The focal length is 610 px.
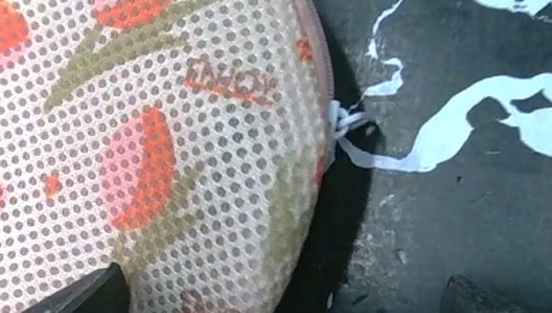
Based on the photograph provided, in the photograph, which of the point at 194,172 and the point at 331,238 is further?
the point at 331,238

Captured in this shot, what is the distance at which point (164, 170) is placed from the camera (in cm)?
14.3

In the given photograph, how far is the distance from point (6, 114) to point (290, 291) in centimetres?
8.8

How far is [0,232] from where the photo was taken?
6.14 inches

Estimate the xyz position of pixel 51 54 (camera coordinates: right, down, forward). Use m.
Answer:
(-0.056, -0.025, 0.157)

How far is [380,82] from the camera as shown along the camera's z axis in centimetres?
16.9

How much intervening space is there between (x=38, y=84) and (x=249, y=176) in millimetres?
63

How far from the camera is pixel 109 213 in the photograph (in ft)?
0.484

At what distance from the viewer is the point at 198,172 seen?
141 millimetres

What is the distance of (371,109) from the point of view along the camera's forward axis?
16.9 centimetres

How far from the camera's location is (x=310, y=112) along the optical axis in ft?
0.453

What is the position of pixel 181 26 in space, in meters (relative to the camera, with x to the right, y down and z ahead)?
(-0.022, -0.030, 0.145)

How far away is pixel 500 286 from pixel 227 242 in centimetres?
7.0

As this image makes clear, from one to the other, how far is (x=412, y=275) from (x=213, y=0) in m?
0.084

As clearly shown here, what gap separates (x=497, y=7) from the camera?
0.163 metres

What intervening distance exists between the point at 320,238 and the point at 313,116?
43 mm

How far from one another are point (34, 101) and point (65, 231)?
3.5 cm

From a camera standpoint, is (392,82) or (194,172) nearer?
(194,172)

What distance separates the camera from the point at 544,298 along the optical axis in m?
0.147

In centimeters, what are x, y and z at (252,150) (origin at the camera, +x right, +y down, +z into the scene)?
(-0.5, -0.1, 13.7)

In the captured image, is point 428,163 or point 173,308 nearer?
point 173,308
